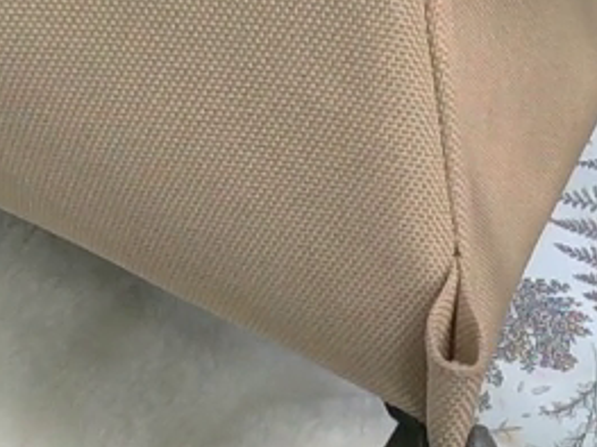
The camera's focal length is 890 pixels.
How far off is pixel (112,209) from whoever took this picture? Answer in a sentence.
The depth is 148 millimeters.
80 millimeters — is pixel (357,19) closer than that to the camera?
No.
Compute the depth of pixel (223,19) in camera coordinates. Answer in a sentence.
It's about 130 millimeters away.
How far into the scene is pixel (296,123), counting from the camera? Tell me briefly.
Roughly 130 millimeters.
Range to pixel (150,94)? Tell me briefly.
136 millimeters from the camera.
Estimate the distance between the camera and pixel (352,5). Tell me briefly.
Maybe 123 millimeters.
